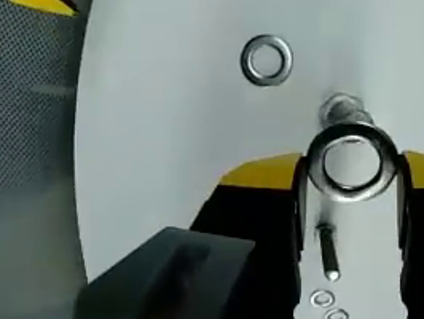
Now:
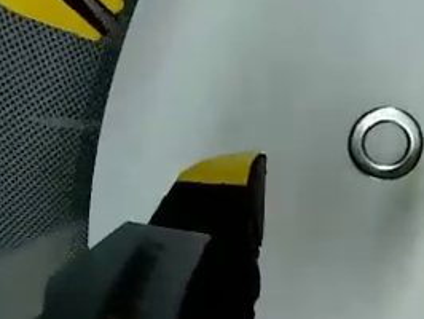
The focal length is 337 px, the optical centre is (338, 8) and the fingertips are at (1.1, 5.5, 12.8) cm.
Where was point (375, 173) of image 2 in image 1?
[260, 81]
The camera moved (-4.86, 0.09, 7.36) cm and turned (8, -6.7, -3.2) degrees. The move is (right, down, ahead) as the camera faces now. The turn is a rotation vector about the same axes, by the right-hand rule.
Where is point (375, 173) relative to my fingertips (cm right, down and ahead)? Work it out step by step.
In image 1: (260, 81)
Lens distortion: too large to triangulate
Estimated depth ~ 14.8 cm
Right of the camera ~ 1.7 cm
Down from the camera ~ 7.9 cm
From the fingertips = (right, down, depth) - fingertips = (1.7, 7.9, 14.8) - (1.1, 5.5, 12.8) = (0.6, 2.4, 2.0) cm
Between the fingers? no
